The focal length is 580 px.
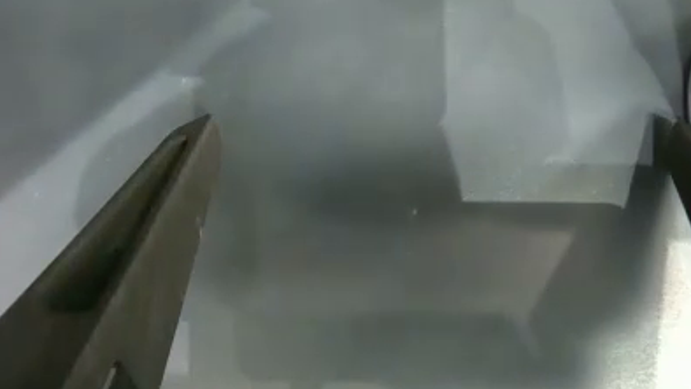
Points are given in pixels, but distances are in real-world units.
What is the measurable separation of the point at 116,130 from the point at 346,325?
6.7cm

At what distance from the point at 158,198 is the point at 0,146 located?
6.1 centimetres

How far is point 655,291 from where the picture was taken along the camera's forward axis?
118 mm

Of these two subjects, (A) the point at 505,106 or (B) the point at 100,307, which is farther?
(A) the point at 505,106

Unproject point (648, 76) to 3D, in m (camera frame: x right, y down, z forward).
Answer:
(0.066, -0.026, 0.117)

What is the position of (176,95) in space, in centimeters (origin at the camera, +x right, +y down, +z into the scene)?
(-3.8, -2.2, 13.2)

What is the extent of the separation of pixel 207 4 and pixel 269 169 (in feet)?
0.138

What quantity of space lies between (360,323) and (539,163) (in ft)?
0.166

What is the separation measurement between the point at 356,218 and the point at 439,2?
5.1 cm

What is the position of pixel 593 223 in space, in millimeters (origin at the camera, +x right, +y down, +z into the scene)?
(54, 6, 118)

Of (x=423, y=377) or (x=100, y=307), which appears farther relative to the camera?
(x=423, y=377)

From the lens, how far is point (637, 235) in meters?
0.118

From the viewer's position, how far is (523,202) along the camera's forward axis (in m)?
0.119

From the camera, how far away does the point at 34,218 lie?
13.4 centimetres

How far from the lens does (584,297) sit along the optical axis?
119mm

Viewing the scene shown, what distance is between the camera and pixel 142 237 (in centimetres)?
9.1

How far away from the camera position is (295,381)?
0.395 feet

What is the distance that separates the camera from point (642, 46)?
0.117 meters

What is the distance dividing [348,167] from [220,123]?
0.100 ft

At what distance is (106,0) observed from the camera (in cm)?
13.8
